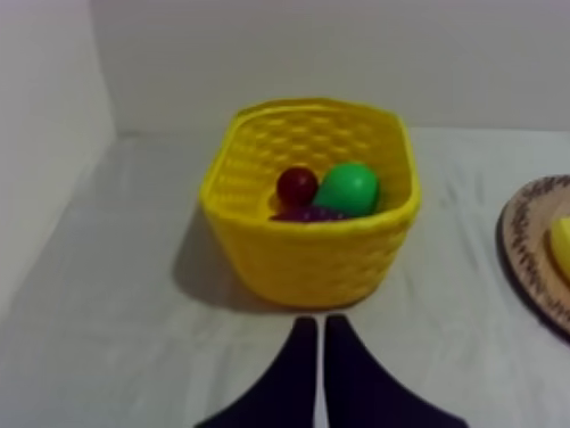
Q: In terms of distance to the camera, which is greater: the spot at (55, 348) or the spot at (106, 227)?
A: The spot at (106, 227)
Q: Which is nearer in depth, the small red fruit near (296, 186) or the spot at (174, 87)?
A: The small red fruit near (296, 186)
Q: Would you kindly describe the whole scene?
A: A yellow basket sits on a pale surface with white walls behind it, holding a round dark red item, a rounded green item and something purple. At the right edge is part of a brown round plate with a dark patterned rim and something yellow on it. Dark gripper fingers are visible at the bottom of the photo.
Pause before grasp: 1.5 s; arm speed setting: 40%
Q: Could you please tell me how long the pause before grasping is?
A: The pause before grasping is 1.5 s.
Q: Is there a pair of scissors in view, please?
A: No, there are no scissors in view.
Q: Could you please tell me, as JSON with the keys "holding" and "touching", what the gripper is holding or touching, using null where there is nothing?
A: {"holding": null, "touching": null}
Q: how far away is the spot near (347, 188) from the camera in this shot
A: ~43.9 cm
